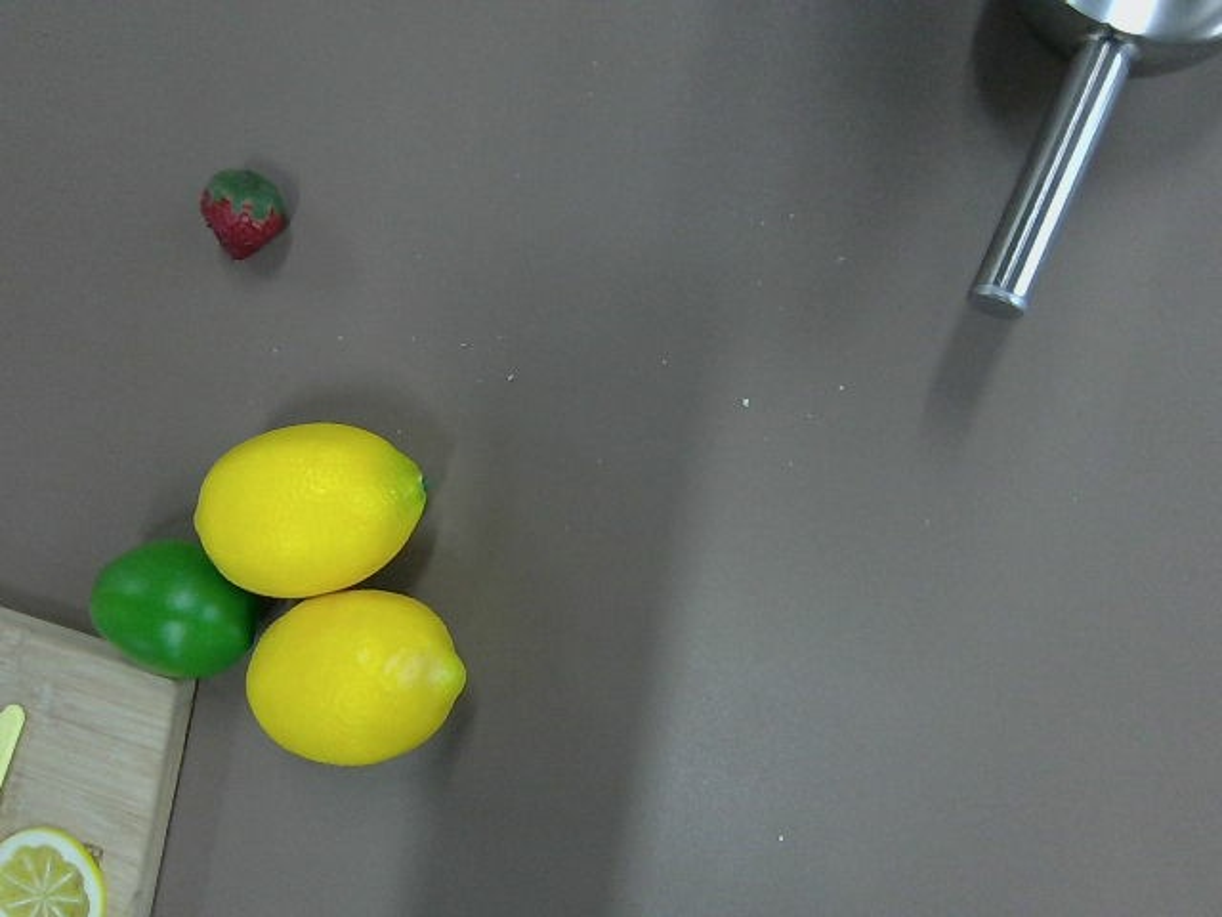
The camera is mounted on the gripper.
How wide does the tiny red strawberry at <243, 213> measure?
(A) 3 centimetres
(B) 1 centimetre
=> A
